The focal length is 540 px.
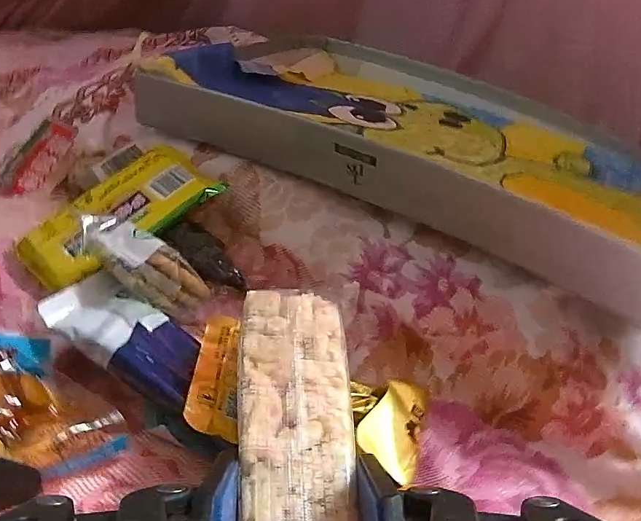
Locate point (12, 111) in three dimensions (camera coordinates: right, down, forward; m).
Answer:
(-0.258, -0.135, 0.400)

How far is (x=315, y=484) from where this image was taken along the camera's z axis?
129 millimetres

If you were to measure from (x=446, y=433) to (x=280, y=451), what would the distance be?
4.97 inches

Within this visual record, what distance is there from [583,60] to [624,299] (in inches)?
17.34

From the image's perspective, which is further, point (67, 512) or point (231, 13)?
point (231, 13)

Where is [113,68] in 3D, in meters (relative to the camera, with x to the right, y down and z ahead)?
(-0.165, -0.161, 0.404)

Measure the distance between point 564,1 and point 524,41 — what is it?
0.075m

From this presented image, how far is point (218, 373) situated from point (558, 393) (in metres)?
0.156

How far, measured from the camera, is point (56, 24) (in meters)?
0.653

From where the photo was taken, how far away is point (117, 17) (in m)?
0.711

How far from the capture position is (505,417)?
246 mm

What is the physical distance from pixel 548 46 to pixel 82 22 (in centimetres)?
61.9

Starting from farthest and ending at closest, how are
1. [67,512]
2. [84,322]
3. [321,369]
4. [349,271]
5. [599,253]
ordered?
1. [349,271]
2. [599,253]
3. [84,322]
4. [321,369]
5. [67,512]

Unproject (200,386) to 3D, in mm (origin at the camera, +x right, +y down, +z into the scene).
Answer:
(-45, 47, 196)

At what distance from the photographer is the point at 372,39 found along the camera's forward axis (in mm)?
692

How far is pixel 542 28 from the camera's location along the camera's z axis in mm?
567

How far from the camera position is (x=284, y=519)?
0.398 ft

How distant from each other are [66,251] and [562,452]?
0.266 meters

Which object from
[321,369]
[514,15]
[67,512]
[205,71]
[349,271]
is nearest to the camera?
[67,512]

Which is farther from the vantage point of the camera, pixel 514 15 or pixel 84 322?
pixel 514 15

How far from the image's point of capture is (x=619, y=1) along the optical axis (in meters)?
0.494

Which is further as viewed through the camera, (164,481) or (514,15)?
(514,15)

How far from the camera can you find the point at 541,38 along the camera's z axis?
574 mm
